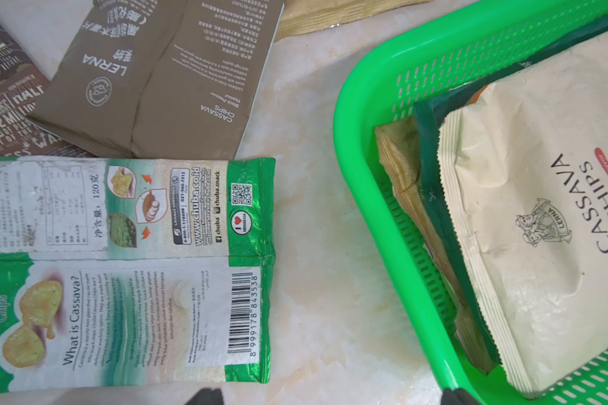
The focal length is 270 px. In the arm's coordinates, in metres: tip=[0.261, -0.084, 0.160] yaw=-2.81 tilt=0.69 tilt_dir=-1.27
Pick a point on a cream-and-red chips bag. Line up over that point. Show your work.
Cream-and-red chips bag: pixel (574, 152)
Spot straight below the gripper: (319, 338)
Gap right in the image ≈ 0.172 m
Gap up in the image ≈ 0.121 m
Image right, in the arm's axes = (cos(yaw), sin(yaw)) = (cos(-2.81), sin(-2.81)) = (-0.946, -0.326)
Image up, in the arm's axes = (-sin(yaw), cos(yaw)) = (0.326, -0.946)
Move = gap right × image right + gap up × image up = 0.172 × (-0.946, -0.326) + 0.121 × (0.326, -0.946) = (-0.123, -0.171) m
New position = tip + move = (0.261, -0.084) + (-0.123, -0.171) = (0.138, -0.255) m
Length of the move = √((-0.123)² + (-0.171)²) = 0.211 m
Lined up before moving (within 0.02 m)? 0.211 ≥ 0.02, so no
